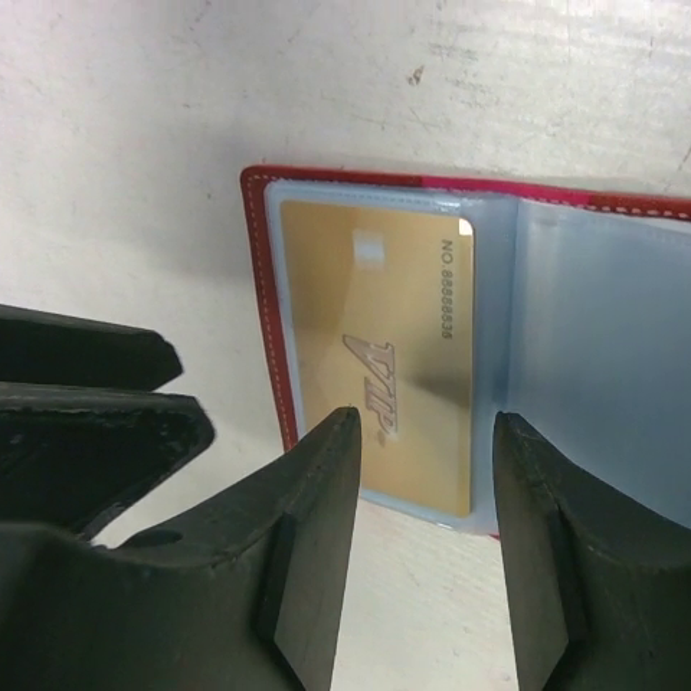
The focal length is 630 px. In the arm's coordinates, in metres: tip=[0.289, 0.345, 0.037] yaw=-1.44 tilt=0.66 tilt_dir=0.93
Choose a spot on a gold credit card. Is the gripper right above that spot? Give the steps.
Gold credit card: pixel (376, 259)
Where the gripper would land: (450, 396)
Gap right in the image ~ -0.021 m
Gap up in the image ~ 0.033 m
Image right, in the arm's axes = (cos(yaw), sin(yaw)) = (cos(-1.44), sin(-1.44)) = (0.130, -0.991)
Image up, in the arm's axes = (-sin(yaw), cos(yaw)) = (0.991, 0.130)
Move = gap right * image right + gap up * image up = -0.021 * (0.130, -0.991) + 0.033 * (0.991, 0.130) = (0.030, 0.025) m
Target = tip + move = (0.289, 0.345) + (0.030, 0.025) = (0.319, 0.370) m
Distance to move = sqrt(0.030**2 + 0.025**2) = 0.039 m
Lined up (within 0.02 m)? 0.039 >= 0.02, so no
